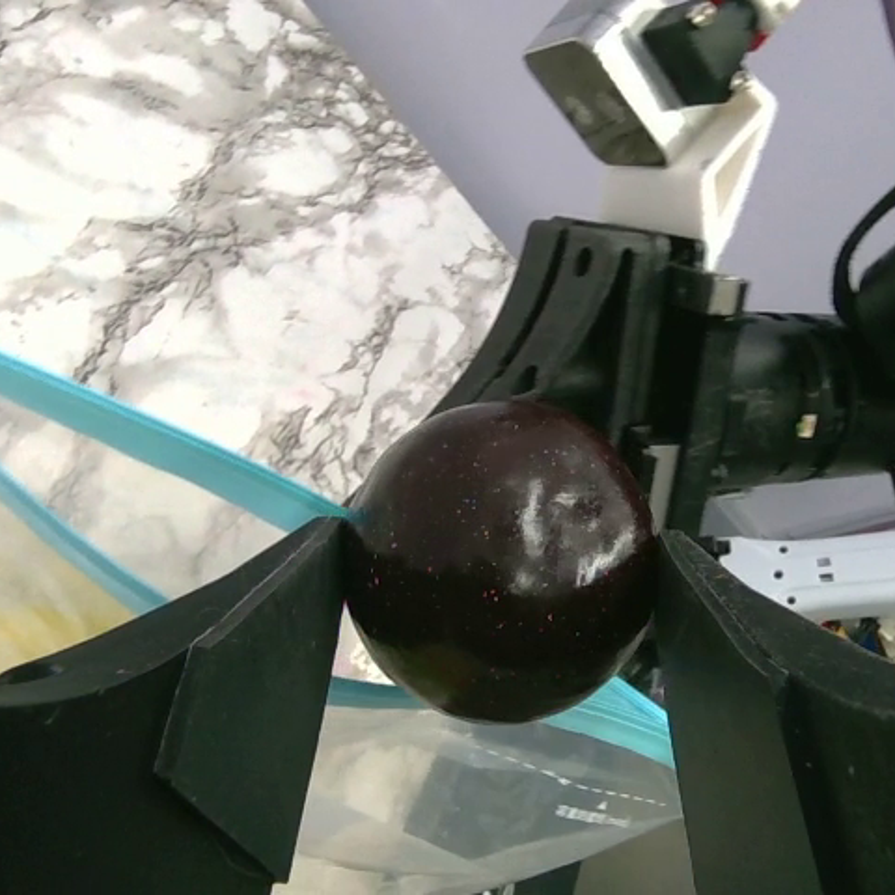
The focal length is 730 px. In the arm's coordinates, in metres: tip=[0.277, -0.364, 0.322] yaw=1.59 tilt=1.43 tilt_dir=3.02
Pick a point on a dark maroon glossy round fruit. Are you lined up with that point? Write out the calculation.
Dark maroon glossy round fruit: pixel (506, 562)
Where the gripper would land if lowered vertically: (493, 548)
Error right in the image ≈ -0.013 m
Error up in the image ≈ -0.012 m
Image right, in the arm's axes = (cos(yaw), sin(yaw)) = (cos(1.59), sin(1.59)) = (-0.019, 1.000)
Image up, in the arm's axes = (-sin(yaw), cos(yaw)) = (-1.000, -0.019)
Move = error right * image right + error up * image up = -0.013 * (-0.019, 1.000) + (-0.012) * (-1.000, -0.019) = (0.012, -0.013) m
New position = tip + move = (0.277, -0.364) + (0.012, -0.013) = (0.289, -0.377) m
Distance to move = sqrt(0.012^2 + (-0.013)^2) = 0.018 m
Lined up (within 0.02 m)? 0.018 < 0.02, so yes
